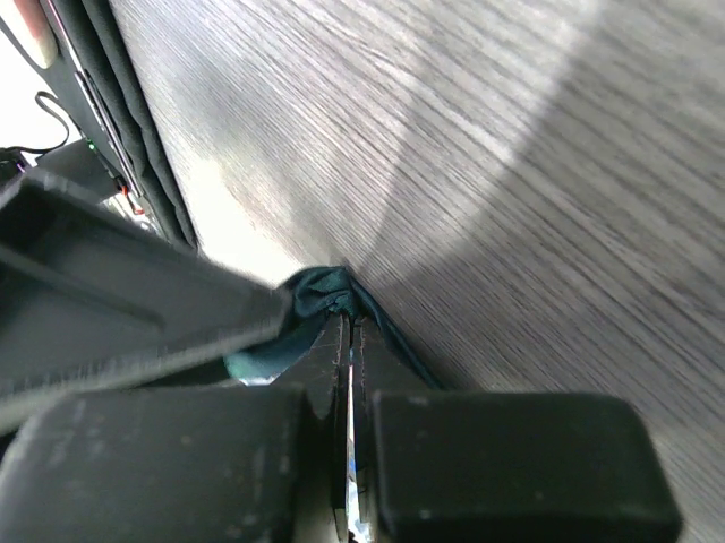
In this image, the depth of the spot at x=280, y=213 is roughly 16.6cm.
In the comparison between the spot at x=698, y=405 and the spot at x=48, y=186, the closer to the camera is the spot at x=698, y=405.
Seen from the camera, of the spot at x=390, y=140 and the spot at x=143, y=430 the further one is the spot at x=390, y=140.
The Euclidean distance from the spot at x=48, y=186 to the spot at x=698, y=405 measures 16.1cm.
The spot at x=160, y=275 appears at a camera distance of 13.2cm.
The spot at x=515, y=522 lies at roughly 2.9cm from the camera.
Going straight from the spot at x=515, y=522 to the spot at x=160, y=275 covers 12.6cm.
